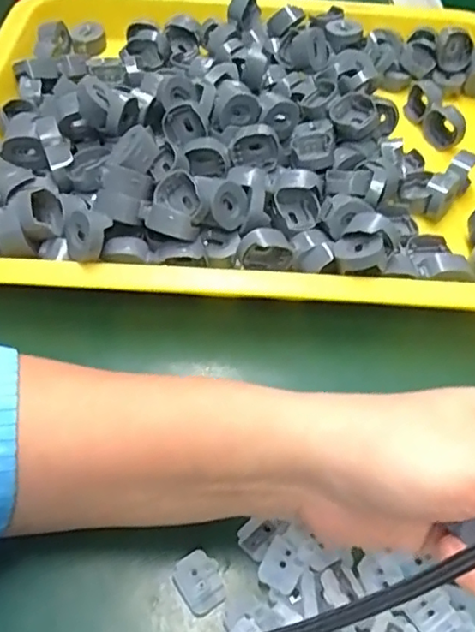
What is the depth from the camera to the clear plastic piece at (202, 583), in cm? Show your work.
Edge pixels: (183, 557), (216, 607)
True size across the line of sight ≈ 2.4 cm
Apparent size = √((216 - 183)² + (607 - 557)²) = 60 px
Focal length ≈ 600 px
Distance = focal length · true size / apparent size = 600 · 2.4 / 60 = 24.0 cm
